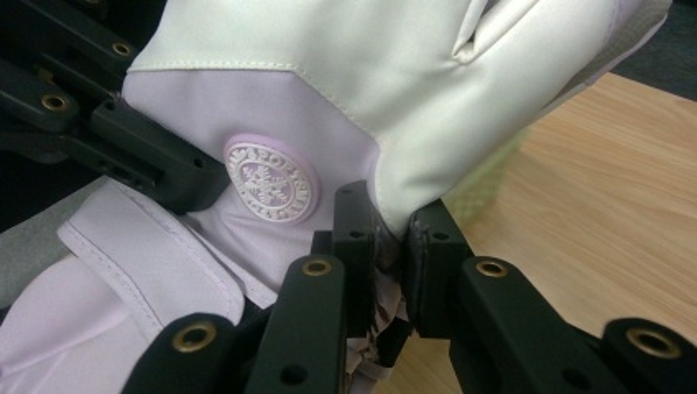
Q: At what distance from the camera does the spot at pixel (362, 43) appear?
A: As far as I can tell, the spot at pixel (362, 43) is 8.1 cm from the camera.
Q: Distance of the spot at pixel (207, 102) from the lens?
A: Relative to the camera, the spot at pixel (207, 102) sits at a depth of 8.7 cm.
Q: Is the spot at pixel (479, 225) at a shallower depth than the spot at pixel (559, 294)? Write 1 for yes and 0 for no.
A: 0
